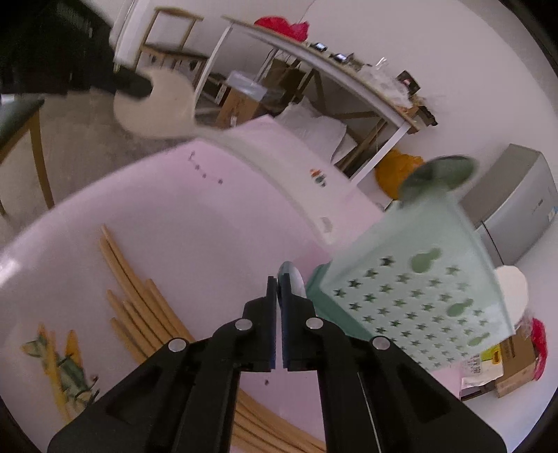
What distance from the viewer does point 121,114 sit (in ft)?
0.325

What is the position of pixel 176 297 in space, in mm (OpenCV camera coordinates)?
(-68, 46, 131)

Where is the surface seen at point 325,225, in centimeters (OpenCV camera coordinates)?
(6.7, -0.7, 28.6)

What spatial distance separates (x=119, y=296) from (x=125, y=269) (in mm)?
20

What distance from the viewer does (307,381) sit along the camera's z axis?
0.450 ft

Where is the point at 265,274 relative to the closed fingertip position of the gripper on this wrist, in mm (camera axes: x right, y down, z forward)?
(-11, 2, 55)

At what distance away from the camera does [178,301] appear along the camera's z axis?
129 mm

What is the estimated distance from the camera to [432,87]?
1.245m

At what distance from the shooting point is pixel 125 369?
0.082 meters

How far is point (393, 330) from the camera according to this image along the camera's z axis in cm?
16.4

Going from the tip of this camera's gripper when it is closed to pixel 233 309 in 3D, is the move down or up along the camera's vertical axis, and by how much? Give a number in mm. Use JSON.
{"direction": "down", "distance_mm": 22}

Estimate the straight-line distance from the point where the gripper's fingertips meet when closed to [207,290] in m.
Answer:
0.055

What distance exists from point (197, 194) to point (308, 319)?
0.164 metres

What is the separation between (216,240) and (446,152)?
7.290 ft

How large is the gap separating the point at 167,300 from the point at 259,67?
7.305 ft

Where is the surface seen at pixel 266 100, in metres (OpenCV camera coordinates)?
(-0.057, -0.793, 1.136)

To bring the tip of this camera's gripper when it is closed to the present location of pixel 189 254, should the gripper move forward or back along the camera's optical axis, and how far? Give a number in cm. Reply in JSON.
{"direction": "forward", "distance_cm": 2.7}

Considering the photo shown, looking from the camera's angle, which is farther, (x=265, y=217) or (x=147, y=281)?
(x=265, y=217)

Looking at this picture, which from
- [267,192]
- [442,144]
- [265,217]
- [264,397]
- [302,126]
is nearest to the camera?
[264,397]

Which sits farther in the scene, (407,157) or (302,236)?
(407,157)

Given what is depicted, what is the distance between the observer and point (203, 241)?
0.558 ft

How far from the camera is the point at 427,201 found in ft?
0.360

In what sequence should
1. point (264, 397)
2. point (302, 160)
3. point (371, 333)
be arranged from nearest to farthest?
1. point (264, 397)
2. point (371, 333)
3. point (302, 160)

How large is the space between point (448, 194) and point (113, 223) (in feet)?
0.772

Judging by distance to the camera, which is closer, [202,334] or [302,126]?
[202,334]

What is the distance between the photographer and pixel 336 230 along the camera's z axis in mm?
292

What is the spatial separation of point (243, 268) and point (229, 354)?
0.380 ft
